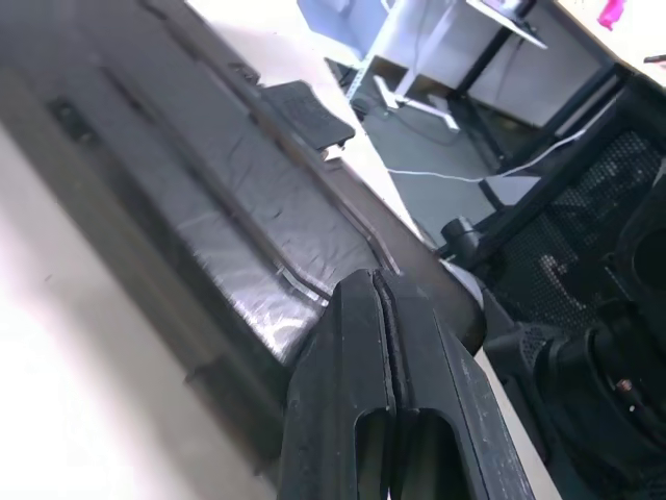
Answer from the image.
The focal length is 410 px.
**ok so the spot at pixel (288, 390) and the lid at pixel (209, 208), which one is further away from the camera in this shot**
Probably the lid at pixel (209, 208).

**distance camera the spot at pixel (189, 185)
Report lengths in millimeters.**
The spot at pixel (189, 185) sits about 119 millimeters away.

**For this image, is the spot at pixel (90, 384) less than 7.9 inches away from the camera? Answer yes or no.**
Yes

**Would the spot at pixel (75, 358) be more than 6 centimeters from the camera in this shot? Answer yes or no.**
Yes

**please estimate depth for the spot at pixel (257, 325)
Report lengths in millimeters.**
88 millimeters.

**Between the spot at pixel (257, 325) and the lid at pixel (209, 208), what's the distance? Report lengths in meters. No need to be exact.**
It comes to 0.04 meters.

